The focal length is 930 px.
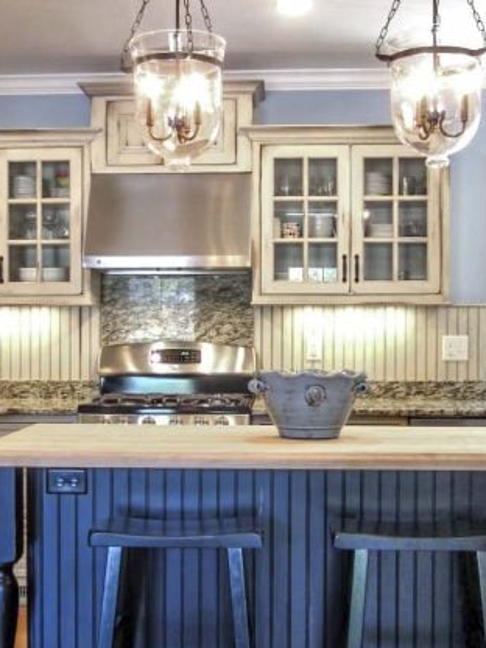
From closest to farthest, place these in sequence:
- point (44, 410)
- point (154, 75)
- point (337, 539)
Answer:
point (337, 539) → point (154, 75) → point (44, 410)

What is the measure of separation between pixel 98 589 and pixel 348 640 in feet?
2.42

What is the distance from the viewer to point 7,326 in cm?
489

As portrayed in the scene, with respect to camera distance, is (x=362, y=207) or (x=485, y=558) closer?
(x=485, y=558)

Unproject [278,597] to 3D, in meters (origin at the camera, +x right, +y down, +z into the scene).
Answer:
(0.10, 0.76, 2.60)

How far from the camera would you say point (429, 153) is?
289cm

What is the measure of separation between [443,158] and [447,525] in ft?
3.74

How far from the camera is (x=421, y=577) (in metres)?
2.59

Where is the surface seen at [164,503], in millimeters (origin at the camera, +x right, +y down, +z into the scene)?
(-221, 506, 2607)

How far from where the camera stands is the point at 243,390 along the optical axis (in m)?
4.78

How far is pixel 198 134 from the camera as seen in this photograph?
9.51 feet

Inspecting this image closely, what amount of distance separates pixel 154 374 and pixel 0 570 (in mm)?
2301

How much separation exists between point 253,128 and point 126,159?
0.63m

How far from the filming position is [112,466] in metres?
2.35

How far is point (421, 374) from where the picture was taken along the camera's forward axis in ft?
15.8

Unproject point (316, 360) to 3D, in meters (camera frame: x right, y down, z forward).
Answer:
(0.38, 0.19, 4.83)

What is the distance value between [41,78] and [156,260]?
1.25 metres

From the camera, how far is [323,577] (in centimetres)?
260

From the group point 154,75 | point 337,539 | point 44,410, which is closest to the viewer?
point 337,539

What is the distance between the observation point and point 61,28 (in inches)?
164

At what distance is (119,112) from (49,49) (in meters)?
0.44

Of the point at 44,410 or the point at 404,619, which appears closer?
the point at 404,619

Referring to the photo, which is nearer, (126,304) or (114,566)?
(114,566)
